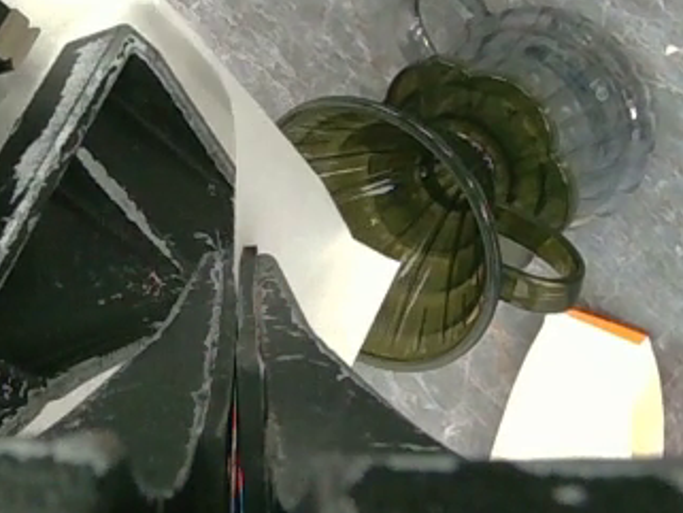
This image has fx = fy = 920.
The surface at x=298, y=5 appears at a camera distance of 522 millimeters.
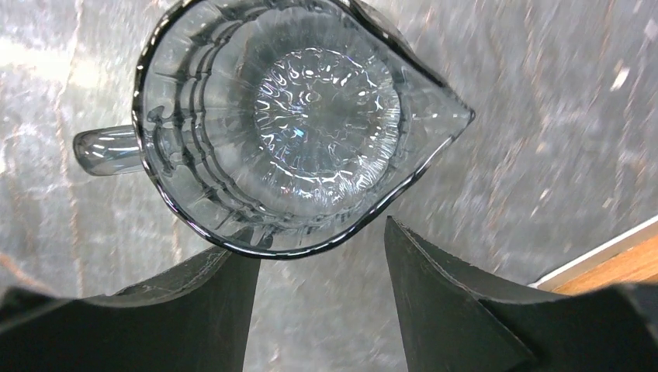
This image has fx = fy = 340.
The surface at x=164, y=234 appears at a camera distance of 207 millimeters.
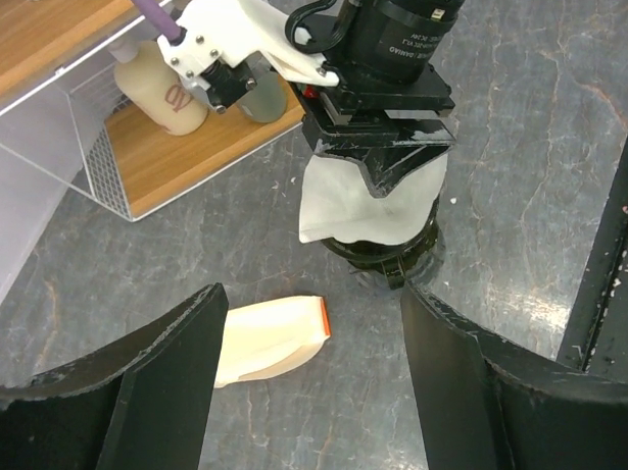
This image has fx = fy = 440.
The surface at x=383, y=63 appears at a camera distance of 235 millimeters.
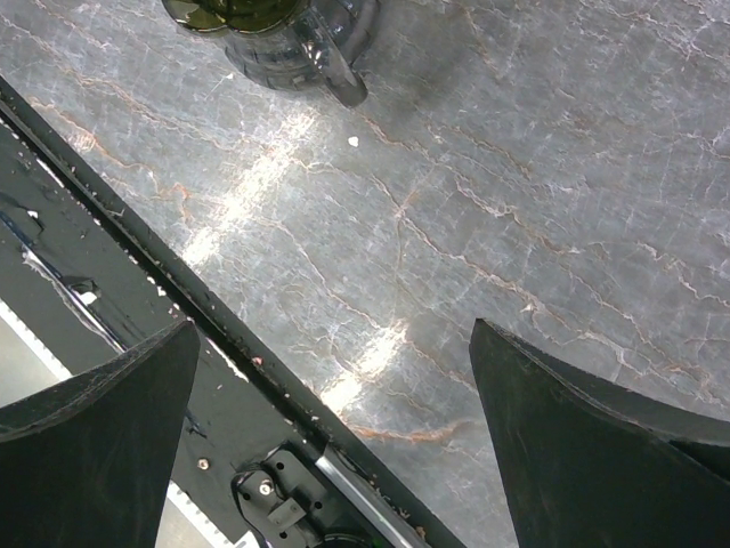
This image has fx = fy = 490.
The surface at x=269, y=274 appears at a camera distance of 351 millimeters.
